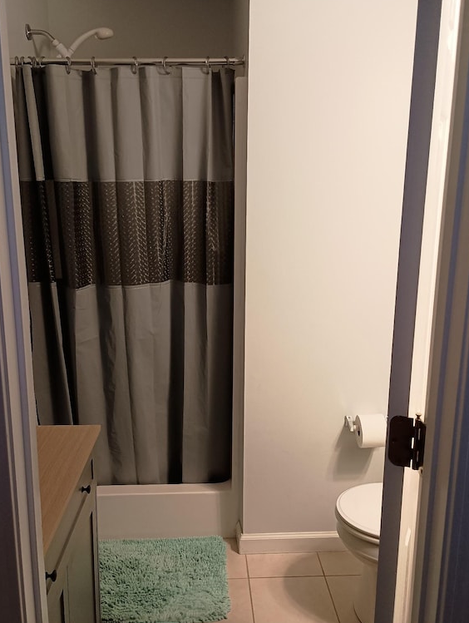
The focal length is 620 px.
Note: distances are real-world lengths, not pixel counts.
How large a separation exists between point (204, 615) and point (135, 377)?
97 centimetres

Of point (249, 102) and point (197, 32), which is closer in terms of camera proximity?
point (249, 102)

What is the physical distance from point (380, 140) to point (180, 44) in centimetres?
116

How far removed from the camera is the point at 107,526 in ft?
8.89

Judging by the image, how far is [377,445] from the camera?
8.24ft

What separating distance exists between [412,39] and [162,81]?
96 centimetres

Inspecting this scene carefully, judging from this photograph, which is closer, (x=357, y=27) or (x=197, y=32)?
(x=357, y=27)

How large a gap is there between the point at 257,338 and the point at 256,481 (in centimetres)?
63

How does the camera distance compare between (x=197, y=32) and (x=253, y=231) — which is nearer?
(x=253, y=231)

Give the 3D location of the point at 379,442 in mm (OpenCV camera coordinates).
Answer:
(591, 535, 2500)

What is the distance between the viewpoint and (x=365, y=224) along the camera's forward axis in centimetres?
243

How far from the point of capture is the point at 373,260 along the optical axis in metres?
2.46

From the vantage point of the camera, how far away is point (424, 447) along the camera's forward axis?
3.63 feet

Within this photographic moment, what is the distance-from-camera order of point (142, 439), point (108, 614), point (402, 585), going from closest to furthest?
point (402, 585) < point (108, 614) < point (142, 439)

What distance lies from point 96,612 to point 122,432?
939mm

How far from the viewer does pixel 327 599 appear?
237cm

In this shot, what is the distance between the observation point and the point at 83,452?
1.63 m

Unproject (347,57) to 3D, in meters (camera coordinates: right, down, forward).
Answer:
(0.42, -0.94, 2.30)

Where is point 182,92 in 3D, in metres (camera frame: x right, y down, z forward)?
(-0.20, -0.86, 2.44)

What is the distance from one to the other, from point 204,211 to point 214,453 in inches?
42.2

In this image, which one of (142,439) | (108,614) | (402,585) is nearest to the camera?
(402,585)

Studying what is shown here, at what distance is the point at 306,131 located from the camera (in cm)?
234

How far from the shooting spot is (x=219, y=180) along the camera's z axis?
8.23 ft
